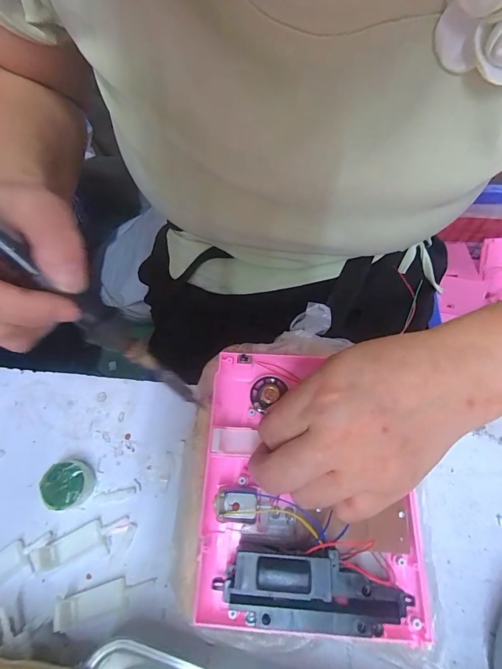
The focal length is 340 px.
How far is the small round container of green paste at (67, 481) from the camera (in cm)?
25.1
